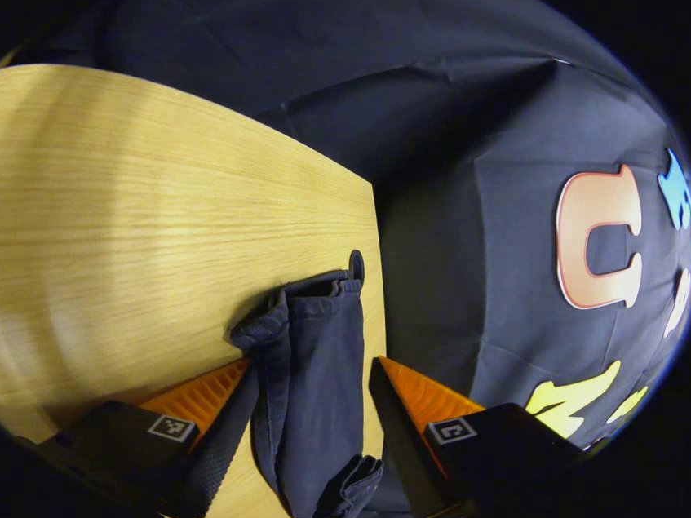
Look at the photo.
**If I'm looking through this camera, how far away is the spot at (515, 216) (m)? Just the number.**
0.356

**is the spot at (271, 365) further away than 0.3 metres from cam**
No.

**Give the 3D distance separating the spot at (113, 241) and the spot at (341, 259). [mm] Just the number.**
236

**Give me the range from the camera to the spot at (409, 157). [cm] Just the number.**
43.0

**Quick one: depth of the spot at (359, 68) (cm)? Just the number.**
34.7

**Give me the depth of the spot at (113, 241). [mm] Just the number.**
74

